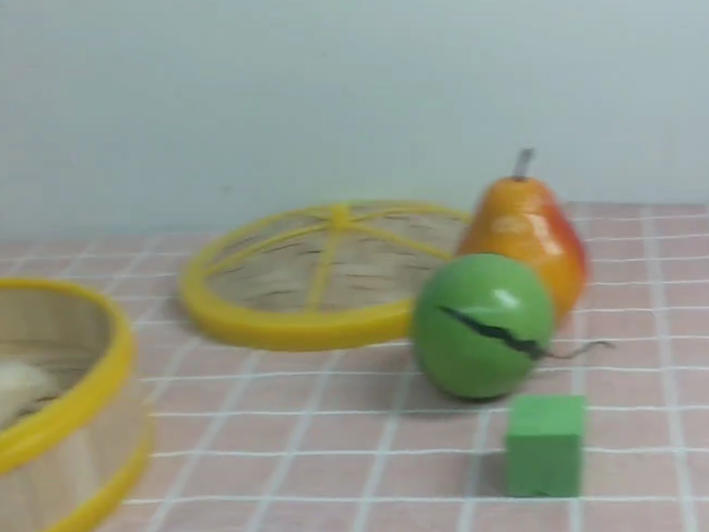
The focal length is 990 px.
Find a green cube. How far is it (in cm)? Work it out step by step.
Position in the image: (545, 436)
Edge pixels: (545, 395), (545, 496)
Size in the image = 496 - 395 = 101 px
True size ~ 4.7 cm
Distance = focal length * true size / size in the image = 990 * 4.7 / 101 = 46.1 cm
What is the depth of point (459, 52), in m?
0.725
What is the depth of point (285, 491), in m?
0.476
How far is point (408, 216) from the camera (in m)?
0.710
